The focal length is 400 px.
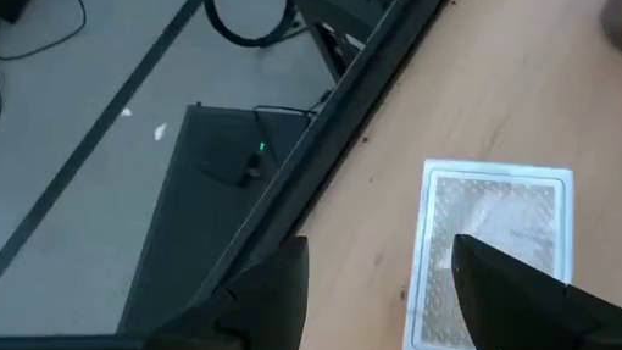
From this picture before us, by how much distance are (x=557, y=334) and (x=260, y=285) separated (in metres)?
0.05

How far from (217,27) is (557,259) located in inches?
49.22

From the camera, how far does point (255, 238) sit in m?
0.20

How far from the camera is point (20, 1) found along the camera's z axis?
179.0cm

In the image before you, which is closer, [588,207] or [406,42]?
[588,207]

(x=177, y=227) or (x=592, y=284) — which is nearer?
(x=592, y=284)

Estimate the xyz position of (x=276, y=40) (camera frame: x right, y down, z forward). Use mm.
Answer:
(-112, -440, 1311)

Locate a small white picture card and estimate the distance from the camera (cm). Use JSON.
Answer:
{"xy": [505, 218], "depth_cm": 16.6}

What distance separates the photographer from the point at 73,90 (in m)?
1.55

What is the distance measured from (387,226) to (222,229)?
47.8cm

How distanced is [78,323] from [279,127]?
3.409 ft

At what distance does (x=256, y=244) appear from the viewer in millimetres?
198

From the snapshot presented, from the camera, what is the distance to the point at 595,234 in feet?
0.55

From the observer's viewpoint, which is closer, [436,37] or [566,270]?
[566,270]

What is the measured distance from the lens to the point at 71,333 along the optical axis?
1250 millimetres

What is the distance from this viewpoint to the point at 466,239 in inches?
3.85

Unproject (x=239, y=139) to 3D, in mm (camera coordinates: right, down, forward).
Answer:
(-119, -59, 676)

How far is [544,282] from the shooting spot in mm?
71
